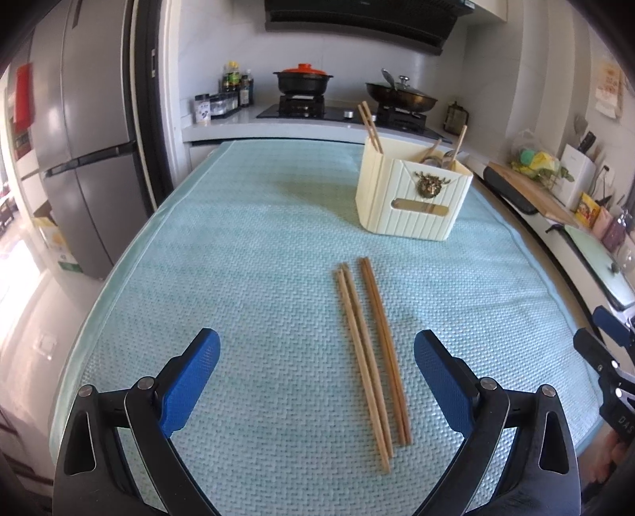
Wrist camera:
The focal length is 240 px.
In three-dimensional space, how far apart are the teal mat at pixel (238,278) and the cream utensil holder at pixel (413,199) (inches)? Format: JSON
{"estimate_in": 10.2}

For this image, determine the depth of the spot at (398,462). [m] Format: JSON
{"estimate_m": 0.143}

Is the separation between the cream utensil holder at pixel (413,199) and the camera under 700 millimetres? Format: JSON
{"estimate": true}

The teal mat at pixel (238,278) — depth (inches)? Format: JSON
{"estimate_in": 11.2}

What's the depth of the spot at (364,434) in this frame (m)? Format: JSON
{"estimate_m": 0.164}

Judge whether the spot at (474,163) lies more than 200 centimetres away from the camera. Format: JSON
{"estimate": false}

